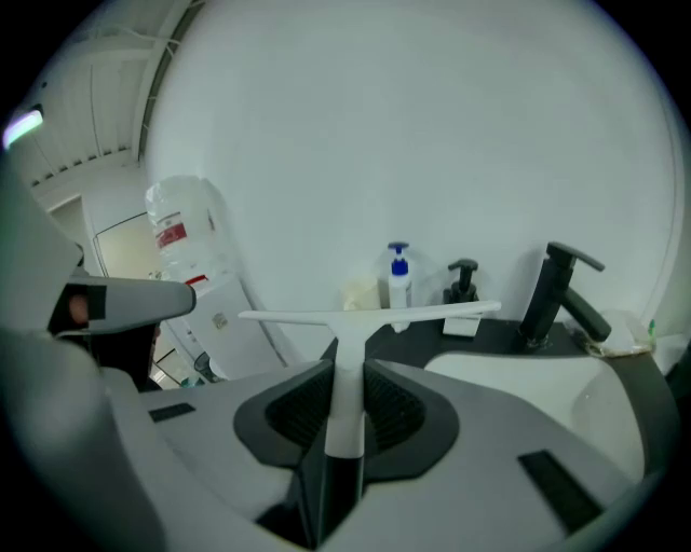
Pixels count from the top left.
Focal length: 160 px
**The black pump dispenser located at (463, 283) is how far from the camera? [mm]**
254 mm

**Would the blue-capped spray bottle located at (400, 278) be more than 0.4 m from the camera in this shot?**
nope

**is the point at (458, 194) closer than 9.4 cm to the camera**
nope

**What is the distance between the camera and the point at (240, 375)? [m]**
0.650 m

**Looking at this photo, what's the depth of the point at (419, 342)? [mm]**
287 mm

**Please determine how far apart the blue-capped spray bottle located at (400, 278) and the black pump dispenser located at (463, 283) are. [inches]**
4.6 in

